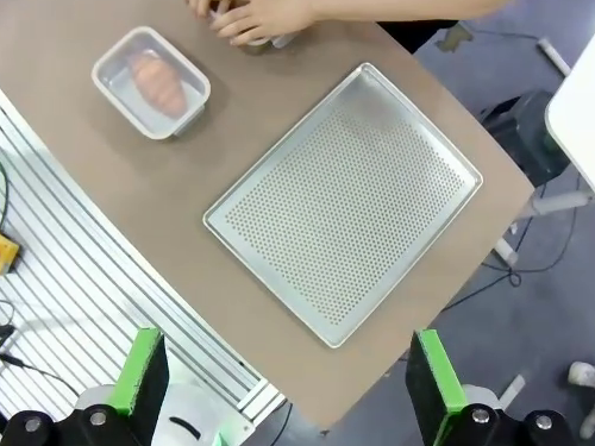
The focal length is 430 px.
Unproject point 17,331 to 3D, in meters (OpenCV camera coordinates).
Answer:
(-0.595, 0.233, 0.762)

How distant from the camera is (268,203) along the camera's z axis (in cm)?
69.9

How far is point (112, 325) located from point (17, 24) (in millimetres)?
652

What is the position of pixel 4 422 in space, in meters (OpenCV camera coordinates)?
(-0.651, 0.450, 0.728)

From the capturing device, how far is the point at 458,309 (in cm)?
162.2

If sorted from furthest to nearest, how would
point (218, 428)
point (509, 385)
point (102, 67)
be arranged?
1. point (509, 385)
2. point (218, 428)
3. point (102, 67)

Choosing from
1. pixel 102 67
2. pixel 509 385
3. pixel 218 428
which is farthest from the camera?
pixel 509 385

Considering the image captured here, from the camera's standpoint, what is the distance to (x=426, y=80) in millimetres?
751

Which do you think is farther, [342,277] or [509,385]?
[509,385]

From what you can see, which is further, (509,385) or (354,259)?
(509,385)

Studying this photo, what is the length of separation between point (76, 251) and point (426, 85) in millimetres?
757

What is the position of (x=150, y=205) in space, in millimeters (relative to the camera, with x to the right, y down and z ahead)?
(-242, -29, 681)

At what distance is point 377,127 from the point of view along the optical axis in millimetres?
730

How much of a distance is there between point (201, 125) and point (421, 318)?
1.638 ft

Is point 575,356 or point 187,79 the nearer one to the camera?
point 187,79

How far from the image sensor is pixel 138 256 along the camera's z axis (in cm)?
80.4

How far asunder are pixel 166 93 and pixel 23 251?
18.26 inches

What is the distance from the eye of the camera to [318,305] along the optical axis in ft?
2.27

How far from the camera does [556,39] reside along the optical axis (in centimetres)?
182.0

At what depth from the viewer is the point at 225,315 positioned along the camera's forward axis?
2.225 feet

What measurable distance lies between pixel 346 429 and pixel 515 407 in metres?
0.78

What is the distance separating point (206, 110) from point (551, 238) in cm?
164.6

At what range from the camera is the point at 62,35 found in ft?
2.26
